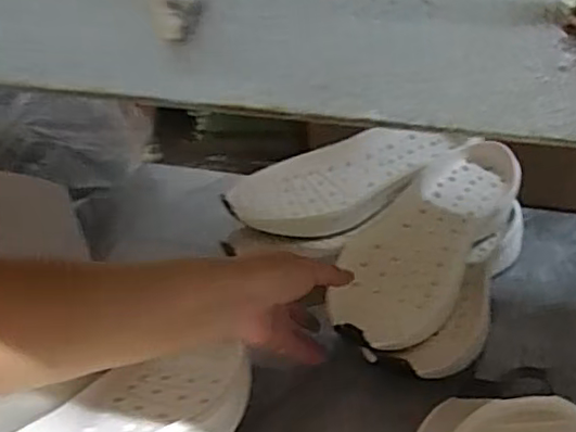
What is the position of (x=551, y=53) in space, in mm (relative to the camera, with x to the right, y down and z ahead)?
(38, -23, 93)

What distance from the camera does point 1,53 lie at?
12.9 centimetres

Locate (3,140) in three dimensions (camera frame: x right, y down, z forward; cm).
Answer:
(-31.0, -8.2, 74.7)

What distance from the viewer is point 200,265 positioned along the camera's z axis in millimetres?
442

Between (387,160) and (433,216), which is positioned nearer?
(433,216)

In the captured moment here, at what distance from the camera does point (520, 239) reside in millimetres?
699

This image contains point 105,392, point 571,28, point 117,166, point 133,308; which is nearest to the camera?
point 571,28

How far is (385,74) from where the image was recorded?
104 millimetres

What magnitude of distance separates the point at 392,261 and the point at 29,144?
0.456 metres

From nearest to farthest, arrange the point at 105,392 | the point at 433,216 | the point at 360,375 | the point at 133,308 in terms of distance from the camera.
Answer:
the point at 133,308 < the point at 105,392 < the point at 360,375 < the point at 433,216

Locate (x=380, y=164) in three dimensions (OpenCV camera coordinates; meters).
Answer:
(0.107, -0.059, 0.760)

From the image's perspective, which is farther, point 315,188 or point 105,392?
point 315,188

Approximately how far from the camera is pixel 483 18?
0.309 ft

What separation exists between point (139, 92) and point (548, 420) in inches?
14.46

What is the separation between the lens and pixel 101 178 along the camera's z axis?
83.2 centimetres

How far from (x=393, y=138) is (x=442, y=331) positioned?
0.276 metres

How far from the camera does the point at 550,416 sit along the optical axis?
40.2 centimetres

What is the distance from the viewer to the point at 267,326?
1.551 feet

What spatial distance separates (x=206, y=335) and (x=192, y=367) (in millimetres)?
83

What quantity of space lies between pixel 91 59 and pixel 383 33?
2.14 inches

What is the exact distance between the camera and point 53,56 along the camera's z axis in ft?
0.412

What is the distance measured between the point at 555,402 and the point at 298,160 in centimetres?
44.0

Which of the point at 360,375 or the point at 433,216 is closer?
the point at 360,375
